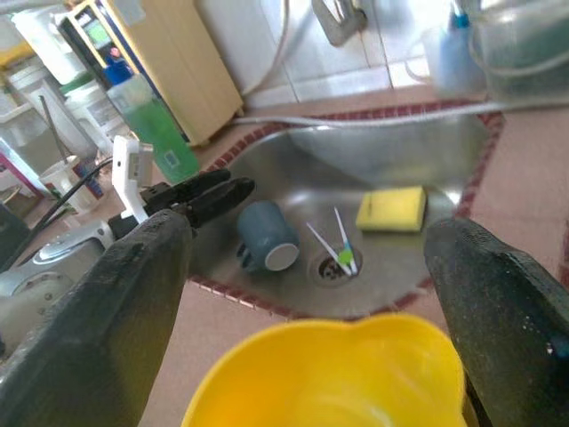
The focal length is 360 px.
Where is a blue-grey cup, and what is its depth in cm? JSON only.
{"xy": [266, 236], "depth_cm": 55.4}
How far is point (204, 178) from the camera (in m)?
0.39
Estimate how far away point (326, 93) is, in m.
0.62
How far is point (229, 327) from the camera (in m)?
0.30
